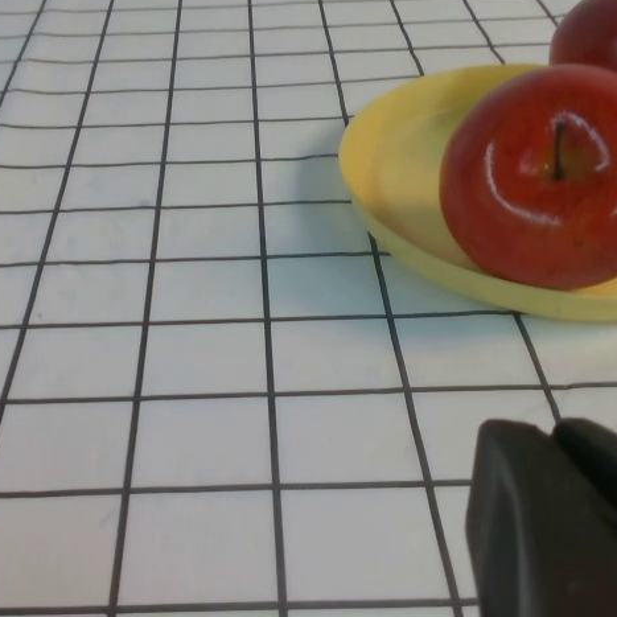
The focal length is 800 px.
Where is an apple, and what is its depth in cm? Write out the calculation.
Location: (548, 171)
Opposite edges: (548, 66), (548, 287)
Apparent span = 287 - 66 = 221 px
Physical span ≈ 7.6 cm
Depth = focal length * physical span / apparent span = 800 * 7.6 / 221 = 27.5 cm
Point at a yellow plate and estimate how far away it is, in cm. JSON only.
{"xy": [393, 142], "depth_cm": 39.3}
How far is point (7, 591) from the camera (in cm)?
22.9
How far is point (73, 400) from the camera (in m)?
0.281
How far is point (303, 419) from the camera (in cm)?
26.9
